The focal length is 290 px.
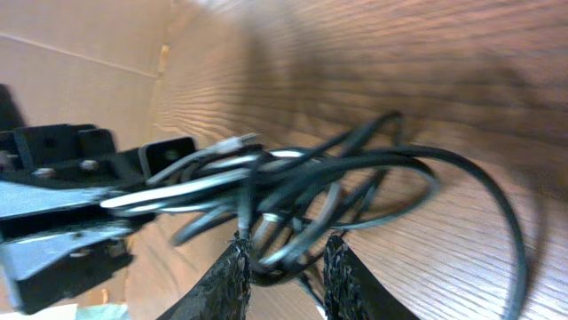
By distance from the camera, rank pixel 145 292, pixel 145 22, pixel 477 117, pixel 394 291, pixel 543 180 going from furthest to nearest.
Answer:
1. pixel 145 22
2. pixel 145 292
3. pixel 394 291
4. pixel 477 117
5. pixel 543 180

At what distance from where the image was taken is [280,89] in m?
0.29

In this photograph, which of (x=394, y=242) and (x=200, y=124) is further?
(x=200, y=124)

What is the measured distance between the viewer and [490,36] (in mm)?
143

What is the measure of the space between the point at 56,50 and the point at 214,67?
0.42 meters

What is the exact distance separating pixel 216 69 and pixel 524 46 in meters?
0.38

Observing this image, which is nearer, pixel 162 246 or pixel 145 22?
pixel 162 246

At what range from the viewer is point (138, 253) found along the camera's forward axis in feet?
2.20

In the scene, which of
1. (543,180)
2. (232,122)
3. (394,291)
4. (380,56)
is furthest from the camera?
(232,122)

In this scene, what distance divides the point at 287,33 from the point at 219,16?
21.6 cm

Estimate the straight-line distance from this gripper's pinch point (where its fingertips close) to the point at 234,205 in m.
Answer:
0.04

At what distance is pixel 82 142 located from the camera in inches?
6.94

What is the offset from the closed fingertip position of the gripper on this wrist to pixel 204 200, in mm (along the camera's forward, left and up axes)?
(28, 33, 17)

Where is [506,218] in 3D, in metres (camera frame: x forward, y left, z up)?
(0.128, -0.101, -0.027)

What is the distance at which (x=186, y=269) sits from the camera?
1.392 ft

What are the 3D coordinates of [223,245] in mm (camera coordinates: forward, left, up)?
(342, 69, -104)

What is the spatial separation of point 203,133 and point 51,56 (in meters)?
0.44

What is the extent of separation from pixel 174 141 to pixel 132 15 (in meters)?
0.62

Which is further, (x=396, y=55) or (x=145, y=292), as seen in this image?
(x=145, y=292)

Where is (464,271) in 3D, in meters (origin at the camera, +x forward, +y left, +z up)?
(0.139, -0.089, -0.055)

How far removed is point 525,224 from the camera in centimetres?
12.3

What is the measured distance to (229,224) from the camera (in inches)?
13.23

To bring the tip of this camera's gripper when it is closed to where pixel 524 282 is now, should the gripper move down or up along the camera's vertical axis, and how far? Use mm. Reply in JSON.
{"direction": "down", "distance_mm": 17}

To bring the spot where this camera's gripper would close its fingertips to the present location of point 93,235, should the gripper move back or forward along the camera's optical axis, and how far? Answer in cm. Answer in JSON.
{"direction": "forward", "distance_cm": 2.9}

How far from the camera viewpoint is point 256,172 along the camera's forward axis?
124 mm

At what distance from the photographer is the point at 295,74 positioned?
26.9 cm

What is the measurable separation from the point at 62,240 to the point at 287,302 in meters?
0.17
